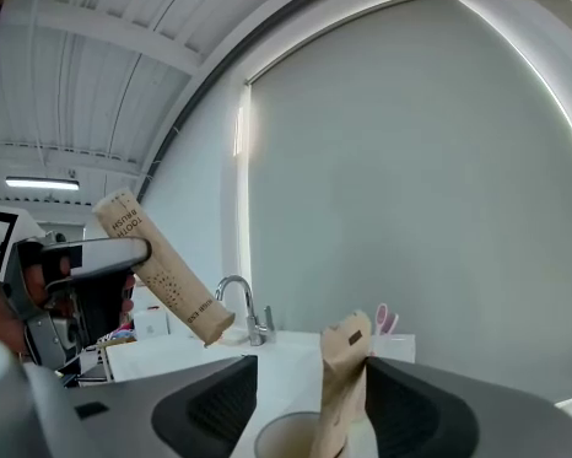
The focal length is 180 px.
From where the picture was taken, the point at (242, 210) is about 43.2 inches away.
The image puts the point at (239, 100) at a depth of 51.7 inches.
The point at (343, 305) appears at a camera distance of 25.8 inches.
